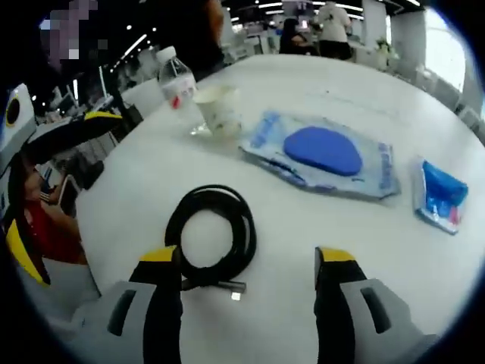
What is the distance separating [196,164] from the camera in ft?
0.775

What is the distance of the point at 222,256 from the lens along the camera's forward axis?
0.472 ft

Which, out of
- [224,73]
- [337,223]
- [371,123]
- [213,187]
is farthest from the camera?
[224,73]

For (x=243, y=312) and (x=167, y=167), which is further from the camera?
(x=167, y=167)

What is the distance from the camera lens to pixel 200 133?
29.0 centimetres

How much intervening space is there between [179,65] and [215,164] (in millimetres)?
183

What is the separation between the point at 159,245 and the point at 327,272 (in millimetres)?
177

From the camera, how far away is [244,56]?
241.4 centimetres

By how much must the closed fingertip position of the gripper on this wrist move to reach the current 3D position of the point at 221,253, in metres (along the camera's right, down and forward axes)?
(-0.035, 0.018, 0.019)

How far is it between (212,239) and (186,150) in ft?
0.564

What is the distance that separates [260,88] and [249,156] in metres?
0.268

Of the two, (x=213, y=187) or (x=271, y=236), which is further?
(x=213, y=187)

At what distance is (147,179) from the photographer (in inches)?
9.46

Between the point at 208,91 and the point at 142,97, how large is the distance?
5.978ft

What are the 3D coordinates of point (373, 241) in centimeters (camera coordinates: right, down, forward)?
(13.0, 6.4, 11.6)

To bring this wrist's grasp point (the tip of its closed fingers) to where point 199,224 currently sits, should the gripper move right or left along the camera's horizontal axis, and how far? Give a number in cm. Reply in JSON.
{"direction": "left", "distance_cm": 6.4}

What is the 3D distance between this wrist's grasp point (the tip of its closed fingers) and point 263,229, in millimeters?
28

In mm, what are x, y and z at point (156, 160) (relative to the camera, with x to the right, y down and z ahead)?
(-169, -36, 270)

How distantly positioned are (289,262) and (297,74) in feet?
1.744

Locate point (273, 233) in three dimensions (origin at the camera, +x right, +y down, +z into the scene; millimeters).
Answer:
(27, 53, 150)

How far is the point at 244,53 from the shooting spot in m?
2.371

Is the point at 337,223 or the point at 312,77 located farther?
the point at 312,77

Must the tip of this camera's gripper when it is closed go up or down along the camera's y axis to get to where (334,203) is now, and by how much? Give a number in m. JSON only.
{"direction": "up", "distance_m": 0.029}

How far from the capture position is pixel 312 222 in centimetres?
14.8

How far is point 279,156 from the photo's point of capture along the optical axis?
0.643 feet

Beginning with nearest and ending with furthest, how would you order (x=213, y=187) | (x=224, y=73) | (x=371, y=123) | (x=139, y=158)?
(x=213, y=187) < (x=371, y=123) < (x=139, y=158) < (x=224, y=73)

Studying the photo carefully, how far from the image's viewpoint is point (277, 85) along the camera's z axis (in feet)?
1.246
